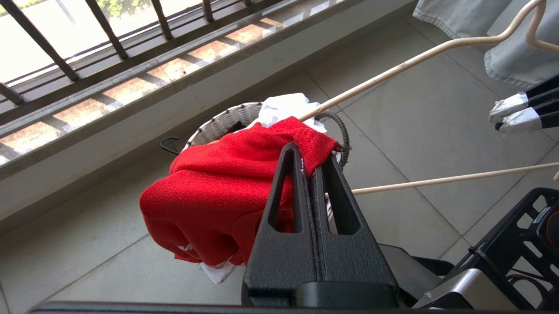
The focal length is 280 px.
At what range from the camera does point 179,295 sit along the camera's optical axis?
80.8 cm

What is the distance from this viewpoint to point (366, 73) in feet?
3.80

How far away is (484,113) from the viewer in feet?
3.66

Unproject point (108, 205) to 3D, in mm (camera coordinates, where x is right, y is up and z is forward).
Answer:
(-537, -143, 898)

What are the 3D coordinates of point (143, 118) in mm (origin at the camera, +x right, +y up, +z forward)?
(-384, 118, 807)

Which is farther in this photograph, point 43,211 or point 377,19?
point 377,19

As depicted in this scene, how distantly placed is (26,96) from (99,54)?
0.19 meters

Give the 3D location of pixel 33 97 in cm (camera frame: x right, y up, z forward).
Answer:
(-57.3, 14.7, 66.2)

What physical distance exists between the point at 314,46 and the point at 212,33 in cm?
40.0

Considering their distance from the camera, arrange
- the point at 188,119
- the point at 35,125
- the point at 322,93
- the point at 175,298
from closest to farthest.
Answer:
the point at 35,125 → the point at 175,298 → the point at 188,119 → the point at 322,93

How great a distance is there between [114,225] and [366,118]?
93.4 centimetres

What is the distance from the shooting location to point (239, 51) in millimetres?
831

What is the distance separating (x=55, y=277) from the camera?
31.76 inches

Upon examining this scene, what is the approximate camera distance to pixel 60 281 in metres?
0.80

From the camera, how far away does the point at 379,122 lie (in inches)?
42.04

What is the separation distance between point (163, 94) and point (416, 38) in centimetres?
109.3

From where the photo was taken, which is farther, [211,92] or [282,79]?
[282,79]

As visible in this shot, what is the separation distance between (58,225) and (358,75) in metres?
1.17

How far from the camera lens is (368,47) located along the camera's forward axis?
3.968ft

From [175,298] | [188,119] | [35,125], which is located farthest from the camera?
[188,119]

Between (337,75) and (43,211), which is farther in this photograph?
(337,75)

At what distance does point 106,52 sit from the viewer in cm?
72.2

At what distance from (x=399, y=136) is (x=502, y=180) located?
398 millimetres
